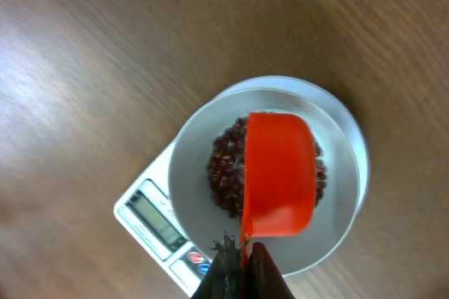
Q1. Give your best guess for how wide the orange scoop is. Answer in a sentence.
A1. A gripper closing on the orange scoop needs an opening of about 1.2 inches.

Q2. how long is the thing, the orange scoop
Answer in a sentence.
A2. The physical length of the orange scoop comes to roughly 2.1 inches.

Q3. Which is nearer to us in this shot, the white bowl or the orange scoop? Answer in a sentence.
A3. Between the white bowl and the orange scoop, the one that comes first in depth is the orange scoop.

